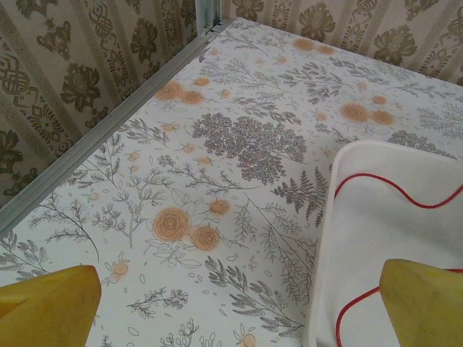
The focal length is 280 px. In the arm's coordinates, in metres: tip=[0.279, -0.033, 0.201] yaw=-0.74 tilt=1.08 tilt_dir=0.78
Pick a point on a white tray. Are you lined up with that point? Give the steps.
White tray: at (372, 227)
Spot straight below the gripper: (221, 336)
Offset right in the image: about 0.163 m
Offset up in the image: about 0.103 m
Image right, in the arm's axes = (cos(yaw), sin(yaw)) = (cos(-0.74), sin(-0.74)) = (0.738, -0.674)
Image up, in the arm's axes = (-sin(yaw), cos(yaw)) = (0.674, 0.738)
Move = offset right * image right + offset up * image up = 0.163 * (0.738, -0.674) + 0.103 * (0.674, 0.738) = (0.190, -0.034) m
New position = tip + move = (0.279, -0.033) + (0.190, -0.034) = (0.469, -0.067) m
Distance to move = sqrt(0.190^2 + (-0.034)^2) = 0.193 m
Lined up (within 0.02 m)? 0.193 >= 0.02, so no
